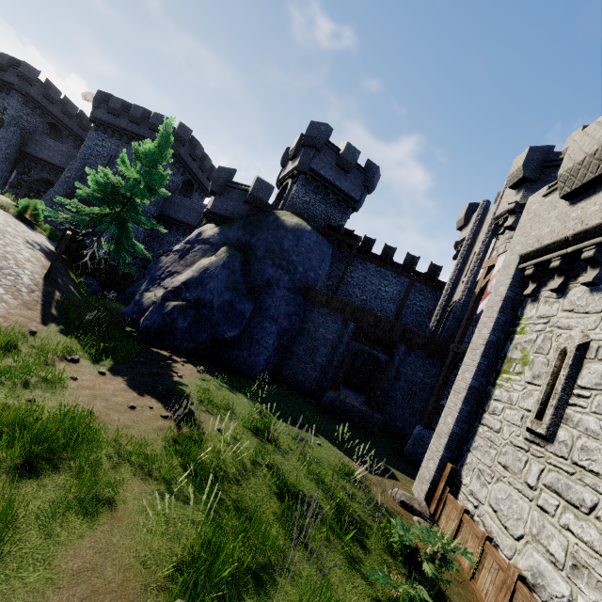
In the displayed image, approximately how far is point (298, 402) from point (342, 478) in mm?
6190

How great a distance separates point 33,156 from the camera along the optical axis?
36.1 meters

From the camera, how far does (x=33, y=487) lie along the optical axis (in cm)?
425

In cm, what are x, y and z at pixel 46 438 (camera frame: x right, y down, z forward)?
(-436, 236, 516)

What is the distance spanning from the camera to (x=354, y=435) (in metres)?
12.9

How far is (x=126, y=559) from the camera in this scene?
385cm

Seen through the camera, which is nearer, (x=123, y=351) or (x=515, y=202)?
(x=123, y=351)

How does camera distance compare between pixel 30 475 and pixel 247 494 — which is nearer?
pixel 30 475

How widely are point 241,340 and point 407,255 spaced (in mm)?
16858

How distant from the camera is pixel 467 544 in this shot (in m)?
6.98

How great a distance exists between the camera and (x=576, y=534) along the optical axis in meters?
5.03

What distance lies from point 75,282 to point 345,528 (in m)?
16.2

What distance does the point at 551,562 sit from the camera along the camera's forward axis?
5211mm

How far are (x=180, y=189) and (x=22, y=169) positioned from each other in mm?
18640

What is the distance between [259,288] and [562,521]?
14.5 meters

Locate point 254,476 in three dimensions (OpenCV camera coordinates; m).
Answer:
(-1.04, 3.93, 6.74)

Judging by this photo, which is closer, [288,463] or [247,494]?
[247,494]

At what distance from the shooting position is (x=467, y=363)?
9.86 m

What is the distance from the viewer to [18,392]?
616 cm

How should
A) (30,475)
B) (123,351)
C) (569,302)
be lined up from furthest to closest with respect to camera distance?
(123,351) > (569,302) > (30,475)

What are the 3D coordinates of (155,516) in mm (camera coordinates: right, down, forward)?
(-2256, 3351, 4672)

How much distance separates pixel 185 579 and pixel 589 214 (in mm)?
10695

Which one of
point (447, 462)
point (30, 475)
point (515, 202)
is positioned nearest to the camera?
point (30, 475)
